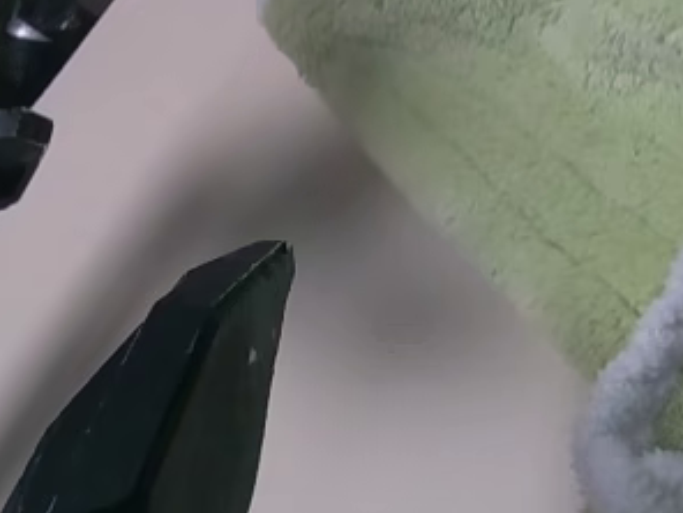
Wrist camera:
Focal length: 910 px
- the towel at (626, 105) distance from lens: 16.7 centimetres
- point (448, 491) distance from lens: 17.3 centimetres
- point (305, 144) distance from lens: 28.3 centimetres
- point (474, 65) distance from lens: 20.5 centimetres
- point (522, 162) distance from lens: 18.3 centimetres
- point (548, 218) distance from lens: 17.2 centimetres
